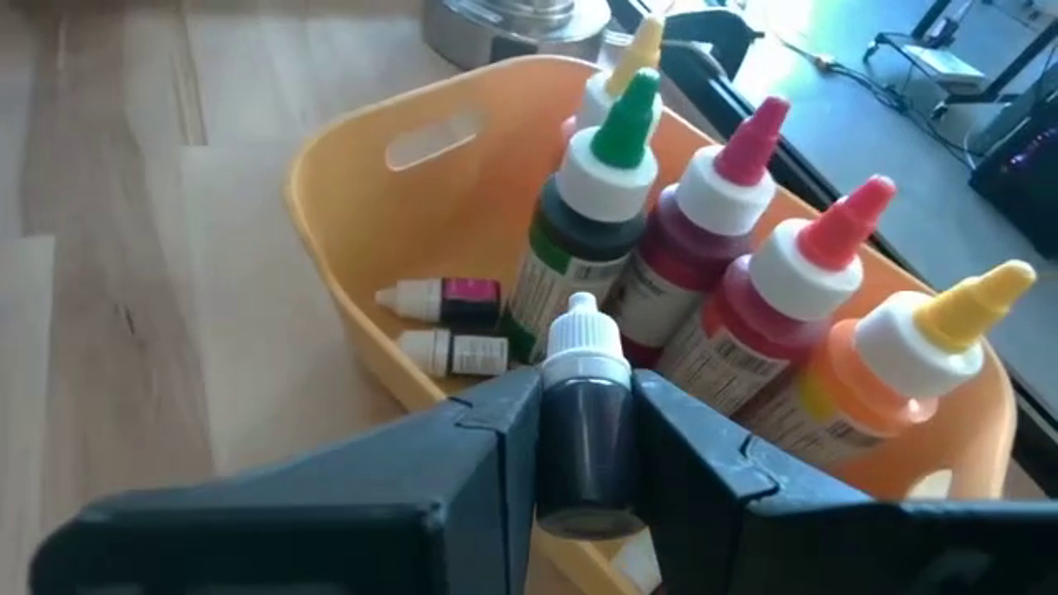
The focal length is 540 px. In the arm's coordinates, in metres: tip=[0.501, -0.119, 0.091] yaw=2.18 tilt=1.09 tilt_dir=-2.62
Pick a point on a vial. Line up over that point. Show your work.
Vial: at (582, 412)
Where the gripper would land: (589, 391)
Error right in the image ~ -0.005 m
Error up in the image ~ -0.011 m
Image right, in the arm's axes = (cos(yaw), sin(yaw)) = (cos(2.18), sin(2.18)) = (-0.572, 0.820)
Image up, in the arm's axes = (-sin(yaw), cos(yaw)) = (-0.820, -0.572)
Move = error right * image right + error up * image up = -0.005 * (-0.572, 0.820) + (-0.011) * (-0.820, -0.572) = (0.012, 0.002) m
New position = tip + move = (0.501, -0.119) + (0.012, 0.002) = (0.513, -0.117) m
Length of the move = sqrt(0.012**2 + 0.002**2) = 0.012 m
Lined up already (within 0.02 m)? 0.012 < 0.02, so yes
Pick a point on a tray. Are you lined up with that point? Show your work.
Tray: at (357, 182)
Where the gripper would land: (589, 391)
Error right in the image ~ -0.067 m
Error up in the image ~ 0.087 m
Image right, in the arm's axes = (cos(yaw), sin(yaw)) = (cos(2.18), sin(2.18)) = (-0.572, 0.820)
Image up, in the arm's axes = (-sin(yaw), cos(yaw)) = (-0.820, -0.572)
Move = error right * image right + error up * image up = -0.067 * (-0.572, 0.820) + 0.087 * (-0.820, -0.572) = (-0.033, -0.105) m
New position = tip + move = (0.501, -0.119) + (-0.033, -0.105) = (0.468, -0.224) m
Length of the move = sqrt((-0.033)**2 + (-0.105)**2) = 0.110 m
Lined up (within 0.02 m)? 0.110 >= 0.02, so no
